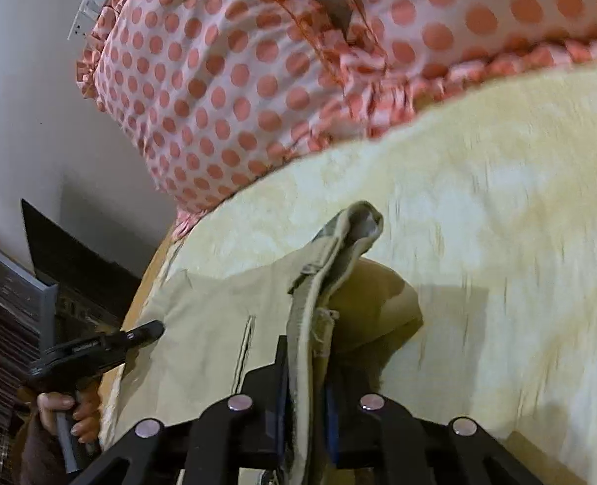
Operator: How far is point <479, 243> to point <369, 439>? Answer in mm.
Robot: 107 mm
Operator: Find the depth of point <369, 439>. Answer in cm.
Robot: 6.2 cm
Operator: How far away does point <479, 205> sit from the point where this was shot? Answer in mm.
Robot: 139 mm
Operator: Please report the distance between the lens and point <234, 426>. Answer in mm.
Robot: 66 mm
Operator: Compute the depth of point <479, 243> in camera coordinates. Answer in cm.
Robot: 12.6 cm
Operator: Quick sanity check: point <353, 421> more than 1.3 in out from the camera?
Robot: yep
